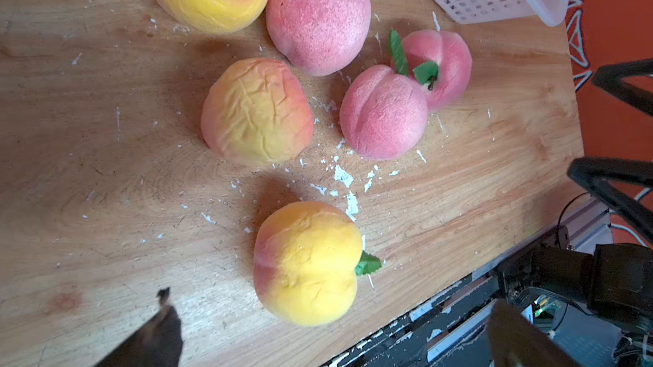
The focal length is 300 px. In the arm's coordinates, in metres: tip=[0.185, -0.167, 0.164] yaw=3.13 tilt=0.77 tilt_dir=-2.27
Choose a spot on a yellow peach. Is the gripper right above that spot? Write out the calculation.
Yellow peach: at (307, 263)
Where the gripper would land: (222, 243)
Gap right in the picture ≈ 0.035 m
Gap up in the picture ≈ -0.005 m
Picture right, in the arm's axes = (cos(yaw), sin(yaw)) = (cos(3.13), sin(3.13)) = (-1.000, 0.012)
Picture up, in the arm's axes = (-sin(yaw), cos(yaw)) = (-0.012, -1.000)
Move = gap right * picture right + gap up * picture up = 0.035 * (-1.000, 0.012) + (-0.005) * (-0.012, -1.000) = (-0.035, 0.005) m
Goal = tip + move = (0.185, -0.167) + (-0.035, 0.005) = (0.150, -0.162) m
Distance to move = sqrt((-0.035)^2 + 0.005^2) = 0.035 m
Lined up (within 0.02 m)? 0.035 >= 0.02, so no
